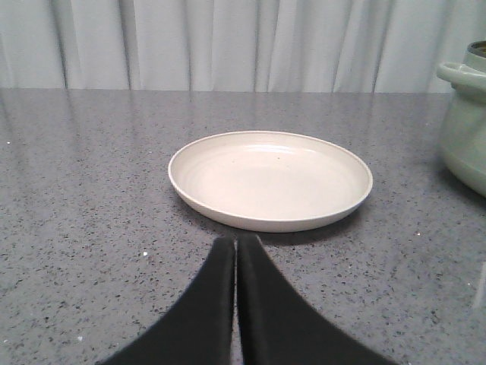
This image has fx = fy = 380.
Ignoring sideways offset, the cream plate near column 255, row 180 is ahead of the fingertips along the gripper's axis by 258 millimetres.
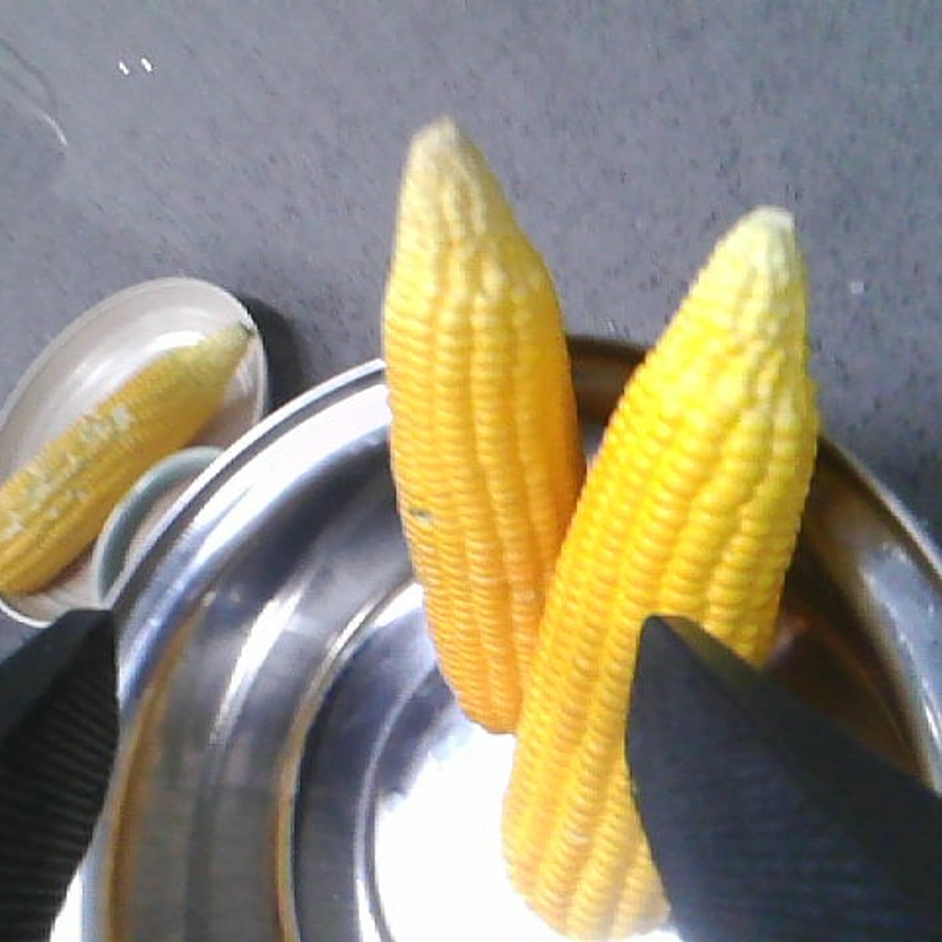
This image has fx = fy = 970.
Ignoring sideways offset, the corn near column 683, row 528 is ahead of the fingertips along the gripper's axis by 62 millimetres.
